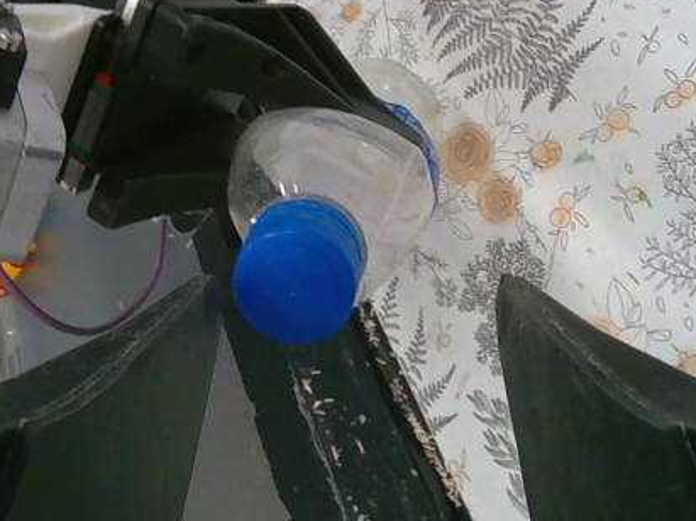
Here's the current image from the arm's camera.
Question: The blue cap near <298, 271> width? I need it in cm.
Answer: 2.9 cm

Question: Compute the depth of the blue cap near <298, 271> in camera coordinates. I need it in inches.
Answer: 5.9 in

